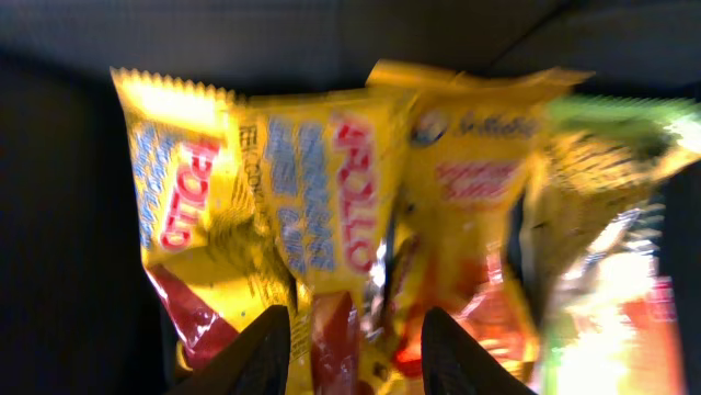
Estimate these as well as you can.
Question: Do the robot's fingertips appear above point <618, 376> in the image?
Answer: yes

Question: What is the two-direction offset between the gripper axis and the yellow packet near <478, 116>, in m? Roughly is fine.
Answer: right: 0.04 / up: 0.05

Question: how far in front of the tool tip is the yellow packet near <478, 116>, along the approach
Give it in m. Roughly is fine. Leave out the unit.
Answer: 0.03

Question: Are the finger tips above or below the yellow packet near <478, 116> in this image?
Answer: below

